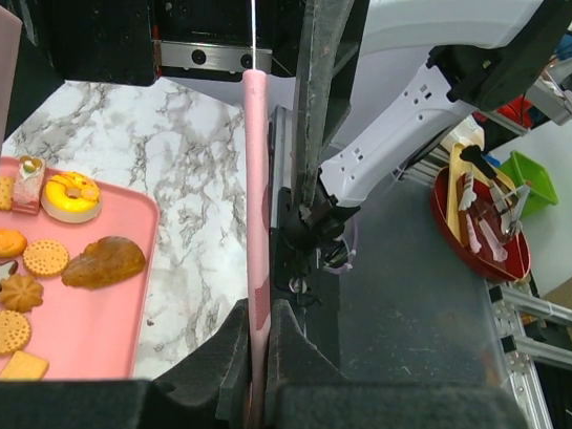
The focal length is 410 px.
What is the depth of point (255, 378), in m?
0.109
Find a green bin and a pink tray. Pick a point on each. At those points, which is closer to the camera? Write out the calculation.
Green bin: pixel (521, 168), depth ≈ 275.7 cm
Pink tray: pixel (84, 329), depth ≈ 46.9 cm
Compare the depths: 46.9 < 275.7
Closer to the camera: pink tray
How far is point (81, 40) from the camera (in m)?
0.154
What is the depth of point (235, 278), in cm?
59.9
